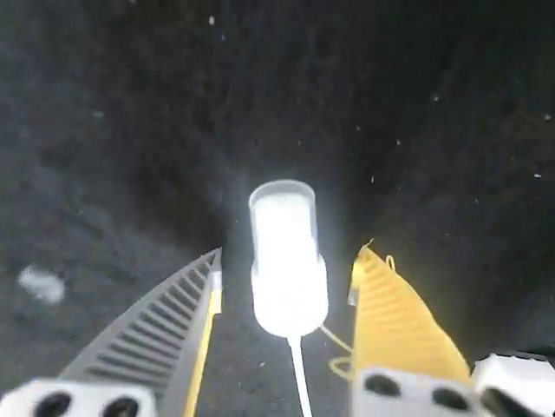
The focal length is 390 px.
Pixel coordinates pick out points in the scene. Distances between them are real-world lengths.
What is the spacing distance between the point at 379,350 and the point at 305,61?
0.069 meters

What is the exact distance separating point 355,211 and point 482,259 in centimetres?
6.0

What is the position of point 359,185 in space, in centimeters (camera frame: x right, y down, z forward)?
(2.8, -0.5, 12.0)

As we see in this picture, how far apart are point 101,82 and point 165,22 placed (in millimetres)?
20

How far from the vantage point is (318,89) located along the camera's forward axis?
3.96 inches

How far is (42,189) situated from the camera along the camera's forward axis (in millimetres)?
102

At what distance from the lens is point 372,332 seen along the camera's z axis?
9.1 centimetres

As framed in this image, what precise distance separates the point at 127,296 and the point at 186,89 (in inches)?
2.80

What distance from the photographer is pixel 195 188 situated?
0.110 meters

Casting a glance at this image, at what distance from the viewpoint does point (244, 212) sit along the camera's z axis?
0.117 m

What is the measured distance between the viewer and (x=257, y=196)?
11.3 cm

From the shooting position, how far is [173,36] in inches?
3.46

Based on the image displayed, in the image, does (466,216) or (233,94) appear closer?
(233,94)

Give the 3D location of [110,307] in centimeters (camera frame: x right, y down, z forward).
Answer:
(-5.1, 3.4, 12.9)

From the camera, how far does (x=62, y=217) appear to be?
10.7 centimetres

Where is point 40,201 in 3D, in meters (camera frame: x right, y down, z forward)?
(-0.059, 0.000, 0.104)

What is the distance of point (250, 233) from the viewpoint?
0.396 feet

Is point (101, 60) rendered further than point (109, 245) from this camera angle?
No

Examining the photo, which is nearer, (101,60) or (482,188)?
(101,60)

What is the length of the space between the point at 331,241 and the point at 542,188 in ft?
0.245

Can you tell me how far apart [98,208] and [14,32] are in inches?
1.80
